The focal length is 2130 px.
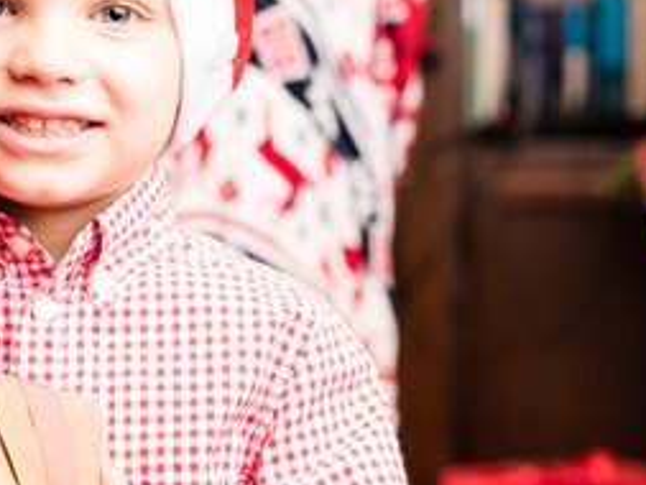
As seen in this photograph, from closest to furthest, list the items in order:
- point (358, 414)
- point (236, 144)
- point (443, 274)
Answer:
point (358, 414) → point (236, 144) → point (443, 274)

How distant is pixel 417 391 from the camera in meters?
3.79

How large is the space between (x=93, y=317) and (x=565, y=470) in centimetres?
207

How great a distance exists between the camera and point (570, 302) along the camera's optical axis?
3934 millimetres

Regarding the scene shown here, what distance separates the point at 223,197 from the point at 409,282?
6.41 ft

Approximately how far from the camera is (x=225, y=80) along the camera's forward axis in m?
1.14

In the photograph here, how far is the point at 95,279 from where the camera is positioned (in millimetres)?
1102

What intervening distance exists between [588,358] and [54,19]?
9.86ft

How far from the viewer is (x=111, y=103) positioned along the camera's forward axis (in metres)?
1.06

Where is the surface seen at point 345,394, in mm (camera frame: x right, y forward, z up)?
(12, 1136, -81)

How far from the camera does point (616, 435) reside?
13.0ft

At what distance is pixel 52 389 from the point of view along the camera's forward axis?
0.96 m

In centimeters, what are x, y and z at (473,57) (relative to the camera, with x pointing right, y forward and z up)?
(27, 382, 33)

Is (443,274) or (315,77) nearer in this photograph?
(315,77)

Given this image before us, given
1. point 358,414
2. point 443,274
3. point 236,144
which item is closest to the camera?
point 358,414

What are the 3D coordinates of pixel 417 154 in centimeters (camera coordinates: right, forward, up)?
(16, 374, 15)

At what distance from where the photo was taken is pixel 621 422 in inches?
157

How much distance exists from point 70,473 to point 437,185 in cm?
283

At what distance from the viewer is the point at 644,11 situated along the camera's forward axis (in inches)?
154

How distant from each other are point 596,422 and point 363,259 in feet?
6.95

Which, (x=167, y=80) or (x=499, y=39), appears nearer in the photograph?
(x=167, y=80)

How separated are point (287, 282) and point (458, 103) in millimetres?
2630

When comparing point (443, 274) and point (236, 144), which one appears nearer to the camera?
point (236, 144)
